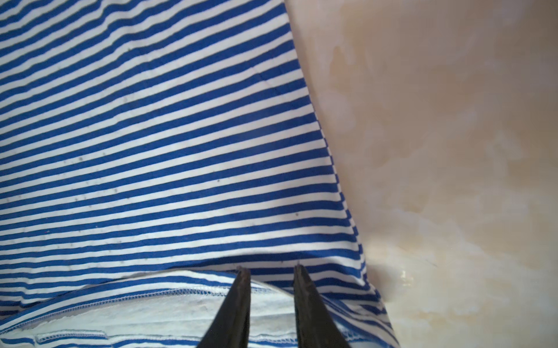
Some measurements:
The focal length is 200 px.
Looking down the gripper's axis, the fingertips are behind the turned-over hem at column 174, row 282 by 36 millimeters.
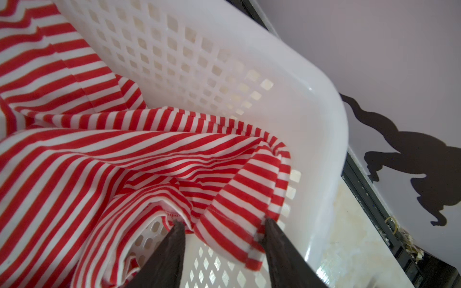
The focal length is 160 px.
Looking down the gripper's axis, the fingertips are behind the white basket at column 311, row 112 by 26 millimeters.
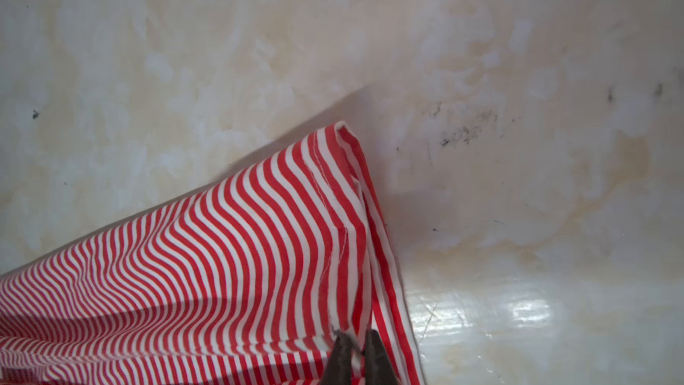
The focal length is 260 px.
Looking down the gripper's axis, the fingertips are behind the hem at column 321, row 180 by 59 millimeters.
